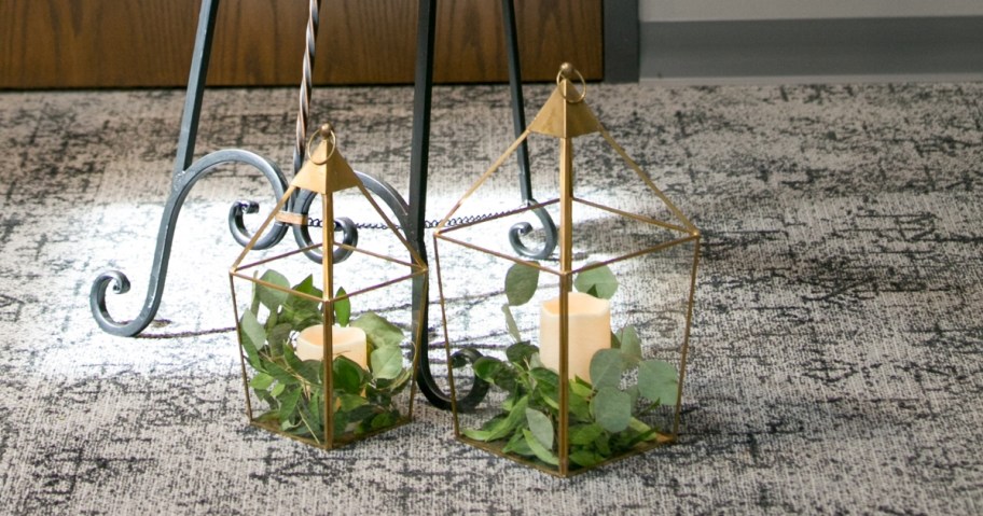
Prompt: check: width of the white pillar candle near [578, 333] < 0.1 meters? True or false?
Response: True

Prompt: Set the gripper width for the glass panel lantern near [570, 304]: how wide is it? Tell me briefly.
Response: Around 0.27 meters across.

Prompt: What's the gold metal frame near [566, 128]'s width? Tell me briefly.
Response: That'd be about 0.27 meters.

